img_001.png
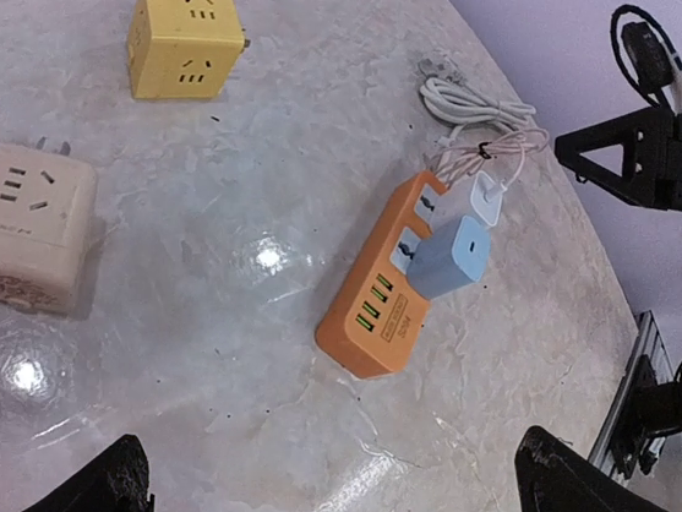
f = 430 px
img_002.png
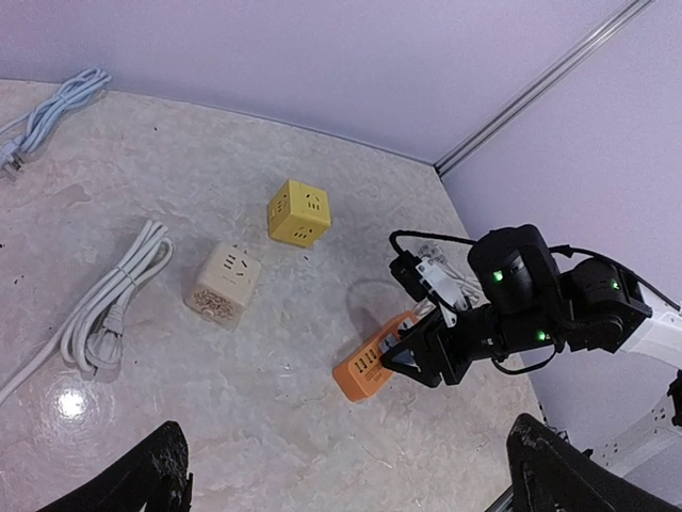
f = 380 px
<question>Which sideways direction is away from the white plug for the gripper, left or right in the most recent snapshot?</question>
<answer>Right.</answer>
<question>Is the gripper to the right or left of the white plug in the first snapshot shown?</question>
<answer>Right.</answer>
